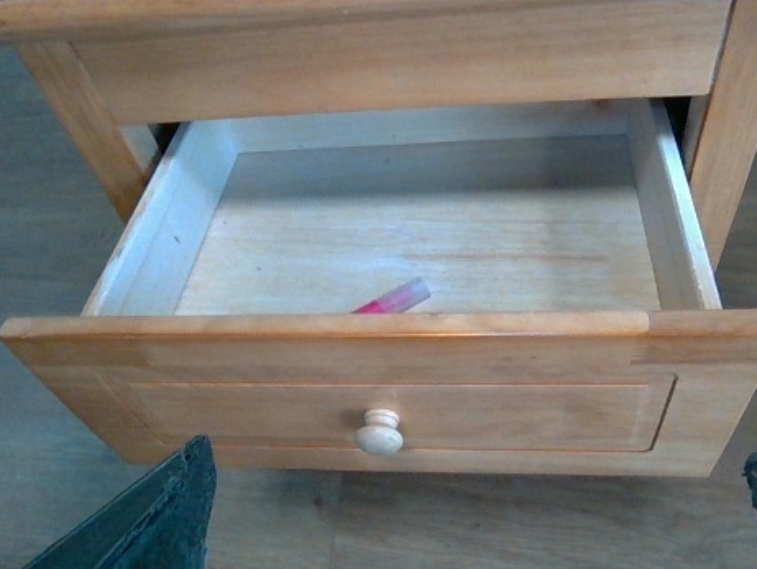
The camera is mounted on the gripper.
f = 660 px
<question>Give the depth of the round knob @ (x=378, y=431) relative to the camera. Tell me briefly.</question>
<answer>Depth: 33.6 cm.</answer>
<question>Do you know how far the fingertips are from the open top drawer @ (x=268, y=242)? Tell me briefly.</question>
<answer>About 43.1 cm straight-line.</answer>
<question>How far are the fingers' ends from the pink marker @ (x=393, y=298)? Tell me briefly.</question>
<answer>35.5 cm from the fingertips.</answer>
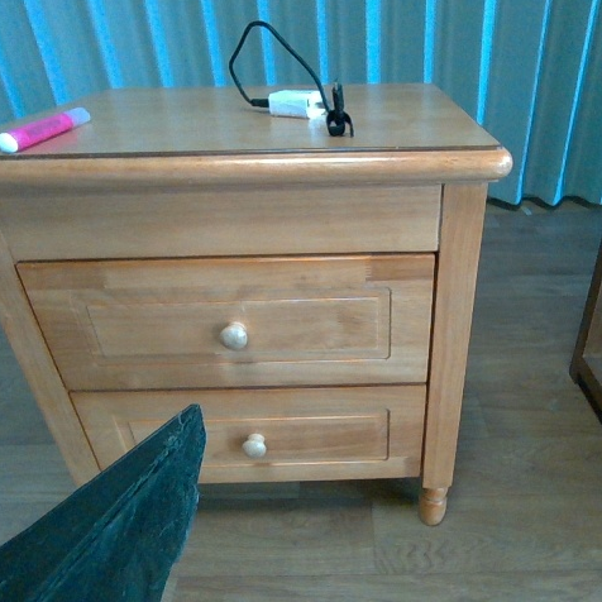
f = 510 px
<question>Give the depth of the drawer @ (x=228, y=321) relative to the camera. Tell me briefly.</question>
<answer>Depth: 47.3 cm.</answer>
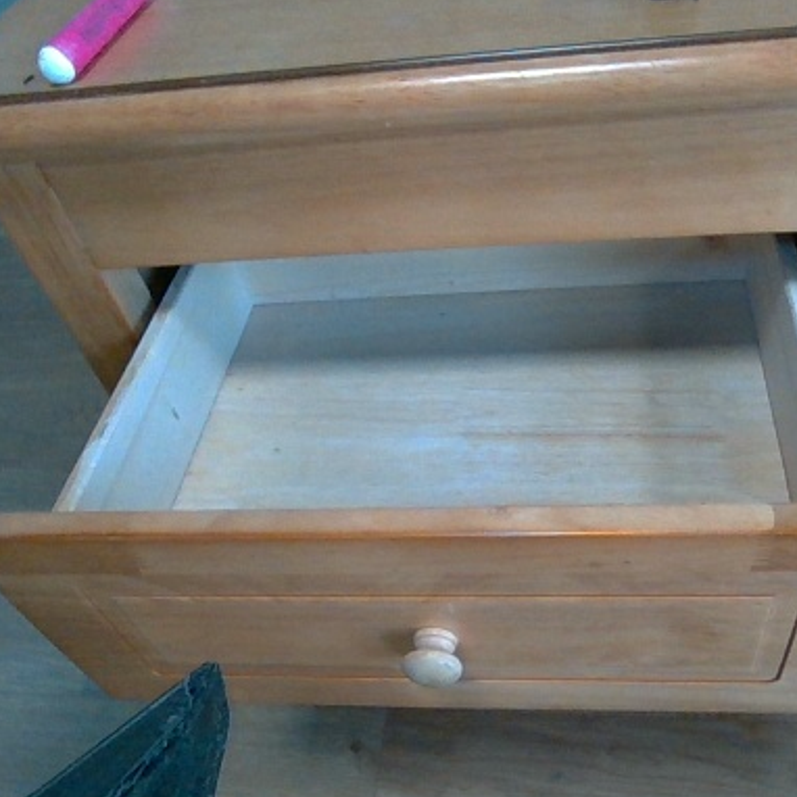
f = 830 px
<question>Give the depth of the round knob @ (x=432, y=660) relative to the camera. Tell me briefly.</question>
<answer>Depth: 33.5 cm.</answer>
